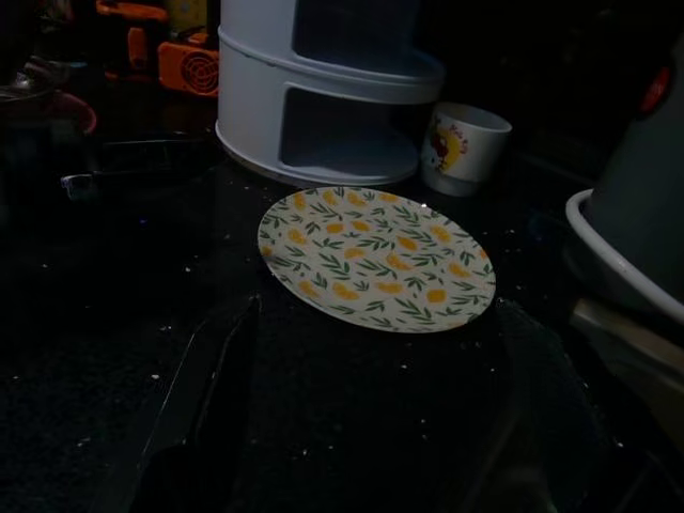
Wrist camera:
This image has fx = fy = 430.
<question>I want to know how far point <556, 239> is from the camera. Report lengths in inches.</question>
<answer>17.3</answer>
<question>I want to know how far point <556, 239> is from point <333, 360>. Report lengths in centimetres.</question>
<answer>29.4</answer>
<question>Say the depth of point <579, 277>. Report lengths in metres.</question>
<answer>0.384</answer>
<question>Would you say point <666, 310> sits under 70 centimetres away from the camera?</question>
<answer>Yes.</answer>
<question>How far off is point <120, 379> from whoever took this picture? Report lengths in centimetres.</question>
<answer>22.5</answer>
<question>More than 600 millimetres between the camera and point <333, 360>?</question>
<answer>No.</answer>
